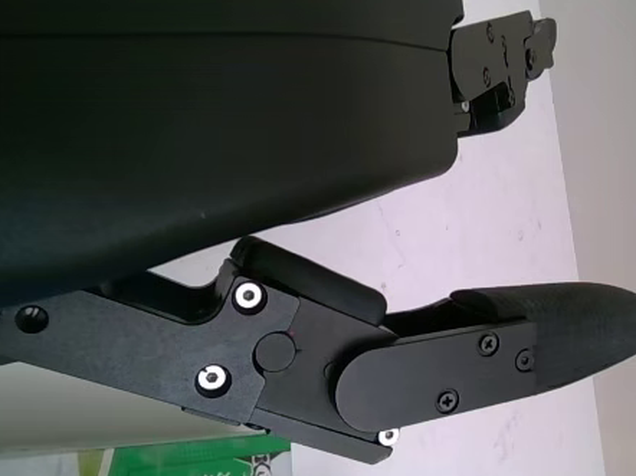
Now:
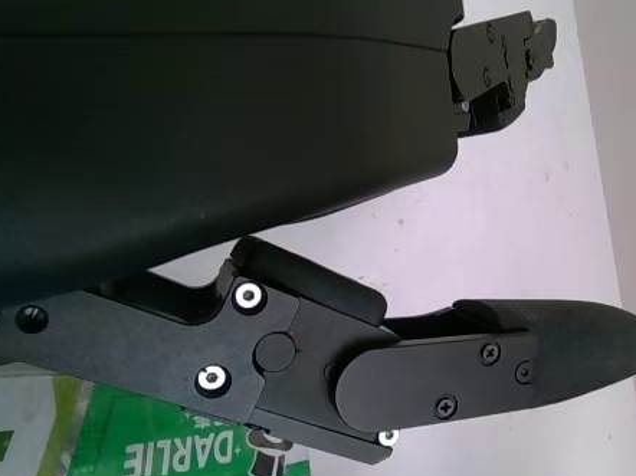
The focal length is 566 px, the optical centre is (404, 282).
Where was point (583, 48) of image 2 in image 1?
[560, 115]
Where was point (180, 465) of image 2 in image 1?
out of view
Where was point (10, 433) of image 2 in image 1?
out of view
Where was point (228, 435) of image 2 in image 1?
out of view
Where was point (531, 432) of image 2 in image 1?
out of view
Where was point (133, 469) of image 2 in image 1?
out of view
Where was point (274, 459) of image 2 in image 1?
out of view
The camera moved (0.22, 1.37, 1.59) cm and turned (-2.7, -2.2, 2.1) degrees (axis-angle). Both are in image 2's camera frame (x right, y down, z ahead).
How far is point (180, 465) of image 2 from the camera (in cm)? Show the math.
Same point in image 1: out of view, so can't triangulate
Depth ≈ 10.4 cm
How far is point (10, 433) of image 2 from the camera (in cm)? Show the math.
Same point in image 1: out of view, so can't triangulate
Depth ≈ 8.4 cm
